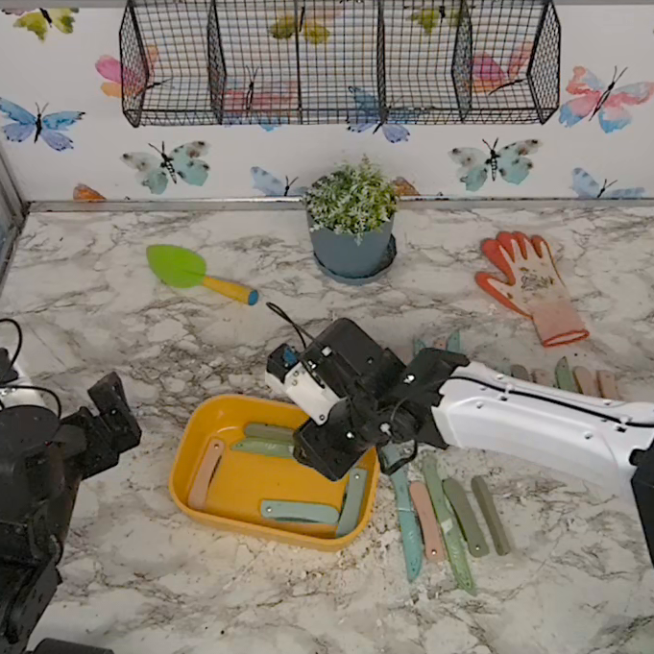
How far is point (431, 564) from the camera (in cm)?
86.2
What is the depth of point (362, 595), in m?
0.839
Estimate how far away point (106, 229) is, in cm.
120.9
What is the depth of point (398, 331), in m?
1.067
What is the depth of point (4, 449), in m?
0.506
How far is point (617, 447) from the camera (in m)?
0.504
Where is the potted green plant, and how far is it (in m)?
(351, 209), 1.010 m
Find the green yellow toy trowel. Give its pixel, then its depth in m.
(180, 267), 1.159 m
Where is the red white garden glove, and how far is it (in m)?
(527, 275), 1.113 m
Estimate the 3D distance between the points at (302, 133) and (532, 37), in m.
0.387
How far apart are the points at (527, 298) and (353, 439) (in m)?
0.464
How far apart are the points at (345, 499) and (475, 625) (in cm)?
20.3
